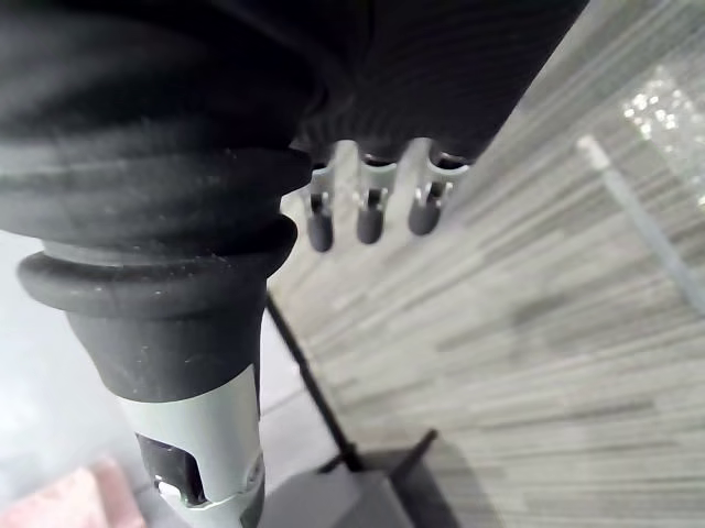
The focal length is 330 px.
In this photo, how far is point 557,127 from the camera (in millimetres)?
506

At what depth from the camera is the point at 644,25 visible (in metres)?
0.397

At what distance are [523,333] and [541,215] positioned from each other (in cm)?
23.9

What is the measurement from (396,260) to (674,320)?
0.515 metres

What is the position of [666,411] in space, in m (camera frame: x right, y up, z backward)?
(0.519, -0.216, -0.521)

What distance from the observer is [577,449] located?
2.145 ft

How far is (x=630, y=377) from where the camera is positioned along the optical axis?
1.795 ft

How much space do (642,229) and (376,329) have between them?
2.140 feet

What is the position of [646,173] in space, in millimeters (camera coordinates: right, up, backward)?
(414, 144, -449)

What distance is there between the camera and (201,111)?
0.045m

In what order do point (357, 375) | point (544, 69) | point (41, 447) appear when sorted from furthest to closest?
point (357, 375)
point (41, 447)
point (544, 69)

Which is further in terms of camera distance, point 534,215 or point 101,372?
point 534,215

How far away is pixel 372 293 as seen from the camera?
0.940 meters

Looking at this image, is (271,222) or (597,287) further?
(597,287)

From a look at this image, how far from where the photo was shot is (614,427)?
59.1 centimetres

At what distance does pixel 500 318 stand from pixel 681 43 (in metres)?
0.484

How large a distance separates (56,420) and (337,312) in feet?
2.556

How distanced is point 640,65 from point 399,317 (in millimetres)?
656

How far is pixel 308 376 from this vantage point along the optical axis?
1151mm

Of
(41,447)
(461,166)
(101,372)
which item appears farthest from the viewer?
(41,447)

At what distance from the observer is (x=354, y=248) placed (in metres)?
0.938

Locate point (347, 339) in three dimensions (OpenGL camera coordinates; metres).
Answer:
(0.012, -0.209, -1.117)

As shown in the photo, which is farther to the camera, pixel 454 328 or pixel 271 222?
pixel 454 328
